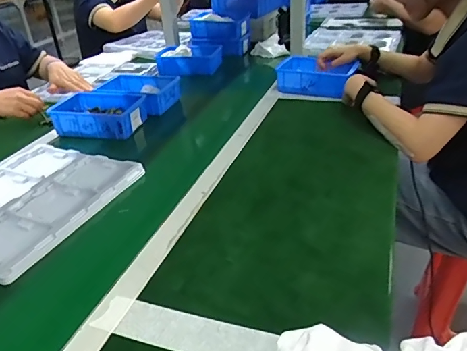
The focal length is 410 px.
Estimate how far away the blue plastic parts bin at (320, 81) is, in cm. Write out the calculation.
Opposite edges: (276, 67), (354, 73)
True size: about 21.1 cm
Size in the image = sqrt((354 - 276)^2 + (73 - 67)^2) = 78 px
Distance = focal length * true size / size in the image = 410 * 21.1 / 78 = 110.9 cm
